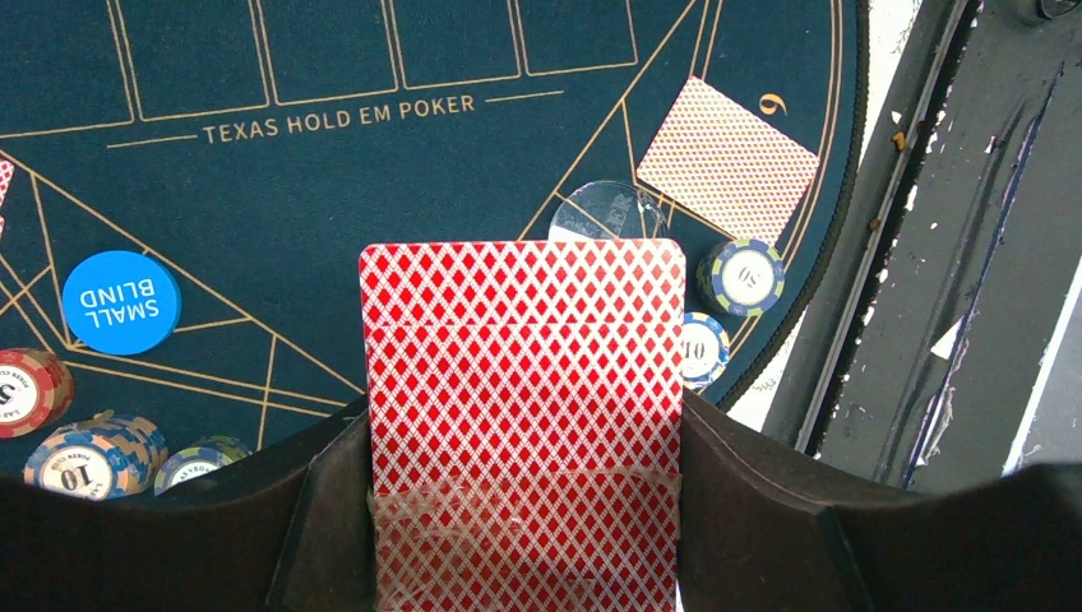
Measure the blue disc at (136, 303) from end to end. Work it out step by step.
Actual size: about 5.2 cm
Edges: (63, 303), (180, 303)
Size in pixels = 180 - 63 = 117 px
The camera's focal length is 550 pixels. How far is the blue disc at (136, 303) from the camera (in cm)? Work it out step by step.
Depth = focal length * actual size / size in pixels = 550 * 5.2 / 117 = 24.4 cm
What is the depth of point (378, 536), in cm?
10.7
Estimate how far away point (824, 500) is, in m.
0.064
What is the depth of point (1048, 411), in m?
0.336
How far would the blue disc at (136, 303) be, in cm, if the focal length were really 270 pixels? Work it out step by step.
Depth = focal length * actual size / size in pixels = 270 * 5.2 / 117 = 12.0 cm
